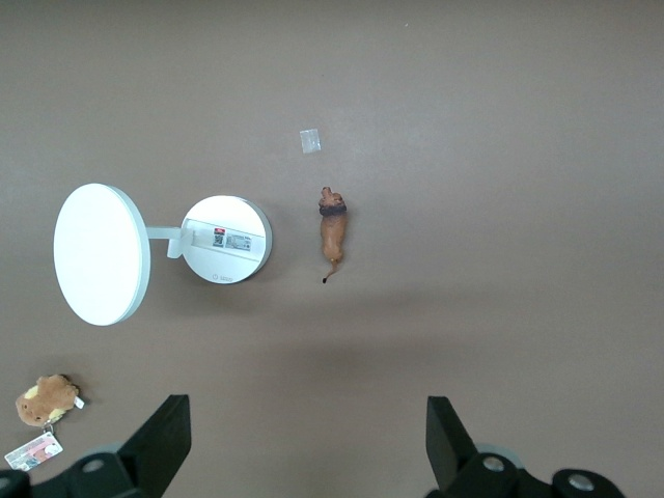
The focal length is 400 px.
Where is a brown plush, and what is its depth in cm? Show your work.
Position in the image: (43, 405)
Opposite edges: (34, 387), (61, 416)
Apparent size = √((61 − 34)² + (416 − 387)²) = 40 px
Actual size ≈ 5.7 cm
Distance from the camera = focal length × actual size ÷ apparent size = 400 × 5.7 ÷ 40 = 57.0 cm
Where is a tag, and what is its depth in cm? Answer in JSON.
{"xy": [45, 446], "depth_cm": 61.3}
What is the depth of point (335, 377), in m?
0.577
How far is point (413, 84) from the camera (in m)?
0.526
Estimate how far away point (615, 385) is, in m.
0.551
